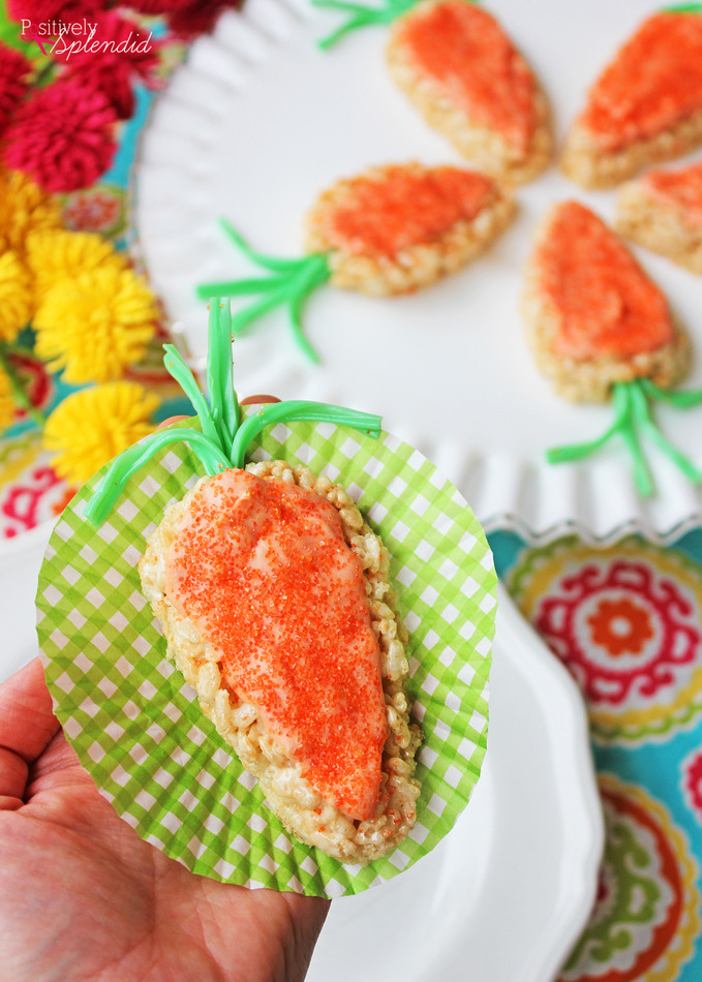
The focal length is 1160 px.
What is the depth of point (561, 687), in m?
0.310
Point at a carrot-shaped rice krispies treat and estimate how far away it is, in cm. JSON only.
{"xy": [284, 620], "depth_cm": 23.9}
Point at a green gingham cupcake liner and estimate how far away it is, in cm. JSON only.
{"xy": [165, 712], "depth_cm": 25.1}
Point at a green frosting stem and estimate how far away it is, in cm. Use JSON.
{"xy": [213, 420], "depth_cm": 24.6}
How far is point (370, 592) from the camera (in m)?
0.251
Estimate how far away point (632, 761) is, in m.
0.330
